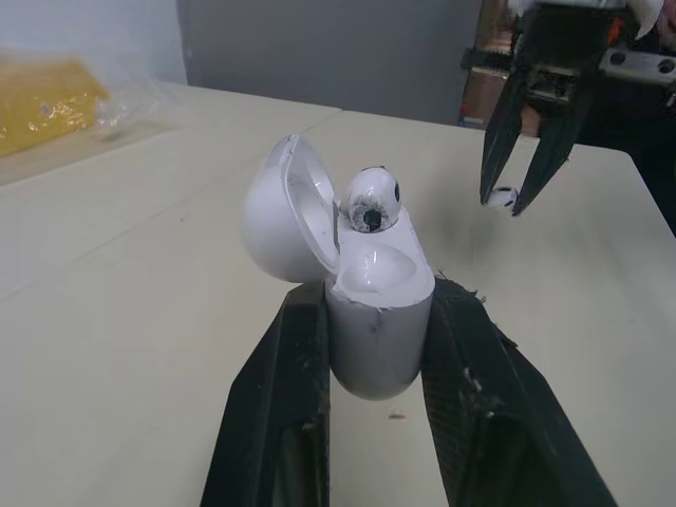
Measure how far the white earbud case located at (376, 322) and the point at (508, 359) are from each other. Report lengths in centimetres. 2.2 centimetres.
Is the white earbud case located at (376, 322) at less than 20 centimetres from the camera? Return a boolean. True
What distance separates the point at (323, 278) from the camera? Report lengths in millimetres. 79 millimetres.
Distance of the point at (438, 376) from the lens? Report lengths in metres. 0.071 metres.
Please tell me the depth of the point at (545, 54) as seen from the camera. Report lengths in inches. 7.7 inches.
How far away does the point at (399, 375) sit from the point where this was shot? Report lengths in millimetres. 80 millimetres.
